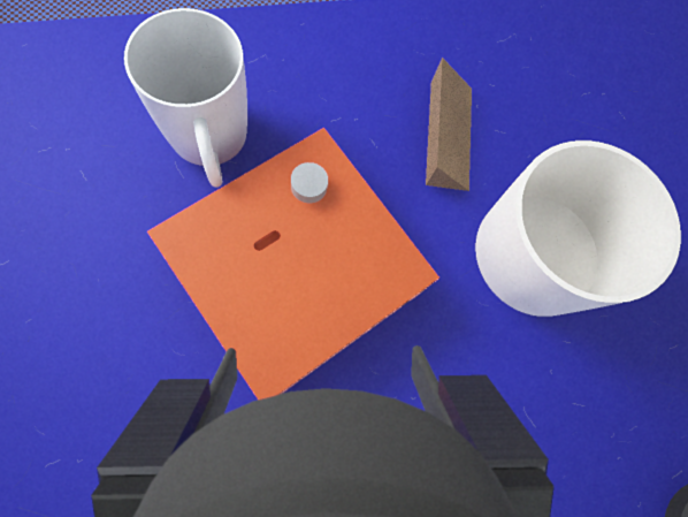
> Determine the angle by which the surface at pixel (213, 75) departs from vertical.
5°
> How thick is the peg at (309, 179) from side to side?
3.0 cm
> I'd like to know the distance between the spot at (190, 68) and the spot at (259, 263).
19.7 cm
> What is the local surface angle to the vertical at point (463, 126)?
49°
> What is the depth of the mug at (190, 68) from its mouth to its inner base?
10.3 cm
